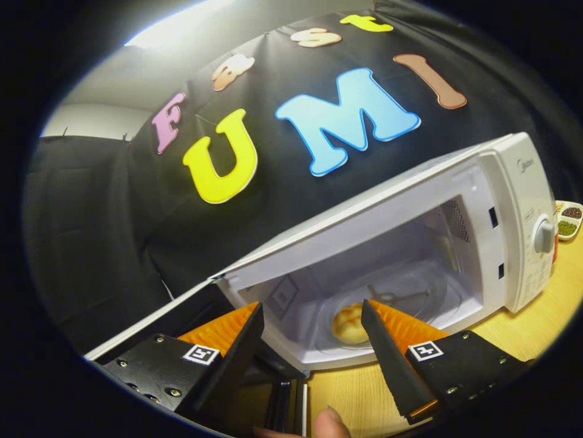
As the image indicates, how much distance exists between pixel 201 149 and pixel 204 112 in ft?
0.661

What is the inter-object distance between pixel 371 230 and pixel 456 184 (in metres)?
0.093

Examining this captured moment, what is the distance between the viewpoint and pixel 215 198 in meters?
0.605

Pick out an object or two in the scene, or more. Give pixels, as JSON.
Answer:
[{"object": "bun", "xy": [348, 324]}, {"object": "open microwave", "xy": [483, 243]}]

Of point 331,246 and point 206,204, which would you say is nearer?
point 331,246

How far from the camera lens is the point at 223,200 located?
0.596 meters

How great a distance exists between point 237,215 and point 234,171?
0.152m

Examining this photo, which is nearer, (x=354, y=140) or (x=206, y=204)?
(x=354, y=140)

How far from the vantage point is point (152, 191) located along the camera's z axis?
0.722 meters

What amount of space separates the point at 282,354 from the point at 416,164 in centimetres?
52.4

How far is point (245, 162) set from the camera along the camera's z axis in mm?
558

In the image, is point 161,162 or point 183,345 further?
point 161,162

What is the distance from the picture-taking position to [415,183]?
0.127 meters

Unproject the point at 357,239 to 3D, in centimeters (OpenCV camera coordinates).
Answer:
(4.9, 1.7, 14.1)

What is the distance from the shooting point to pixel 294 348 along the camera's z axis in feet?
0.711

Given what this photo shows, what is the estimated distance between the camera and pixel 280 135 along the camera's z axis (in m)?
0.511

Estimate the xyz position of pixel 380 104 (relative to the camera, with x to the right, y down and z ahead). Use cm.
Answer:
(22.3, -35.4, 40.5)

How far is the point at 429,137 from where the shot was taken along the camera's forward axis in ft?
1.247
